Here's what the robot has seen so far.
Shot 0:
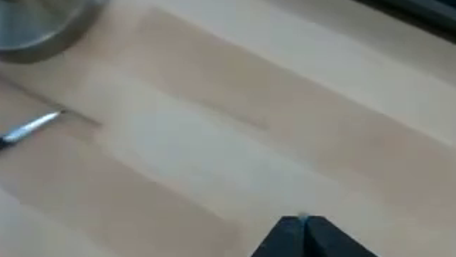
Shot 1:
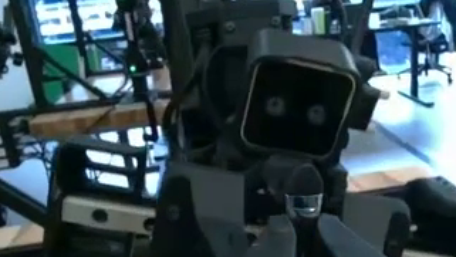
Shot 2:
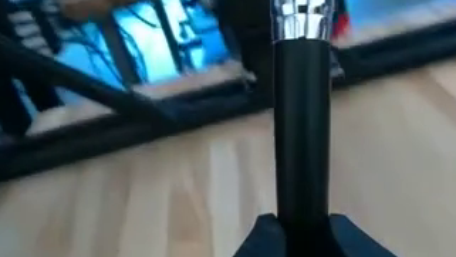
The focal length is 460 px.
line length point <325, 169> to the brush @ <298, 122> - 0.5 inches.
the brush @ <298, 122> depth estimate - 3.7 inches.
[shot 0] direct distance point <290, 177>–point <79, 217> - 4.6 inches.
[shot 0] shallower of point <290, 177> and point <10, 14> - Point <290, 177>.
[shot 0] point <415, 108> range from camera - 9.3 inches.
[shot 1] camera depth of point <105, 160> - 7.5 inches.
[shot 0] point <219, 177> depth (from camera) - 9.7 inches.
